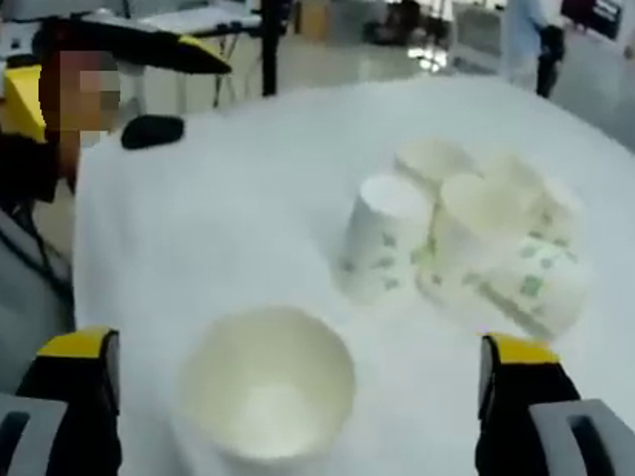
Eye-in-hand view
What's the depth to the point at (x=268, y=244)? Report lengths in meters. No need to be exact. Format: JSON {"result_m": 0.29}
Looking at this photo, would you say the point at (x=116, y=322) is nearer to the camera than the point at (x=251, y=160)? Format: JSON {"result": true}
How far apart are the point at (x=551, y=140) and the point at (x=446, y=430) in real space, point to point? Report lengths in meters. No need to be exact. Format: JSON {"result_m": 0.63}
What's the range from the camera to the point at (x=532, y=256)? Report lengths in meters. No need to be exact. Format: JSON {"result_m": 0.22}
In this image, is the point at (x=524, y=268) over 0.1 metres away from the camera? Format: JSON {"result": true}
